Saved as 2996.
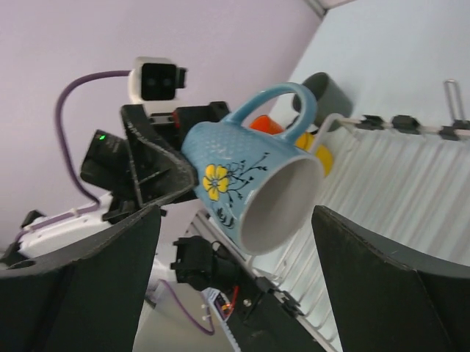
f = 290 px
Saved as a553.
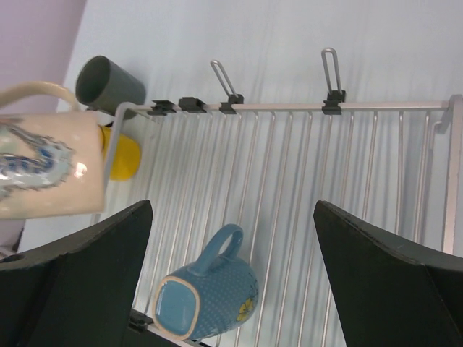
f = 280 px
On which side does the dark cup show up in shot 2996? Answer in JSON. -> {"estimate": "right"}
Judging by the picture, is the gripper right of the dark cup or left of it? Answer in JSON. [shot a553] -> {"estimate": "right"}
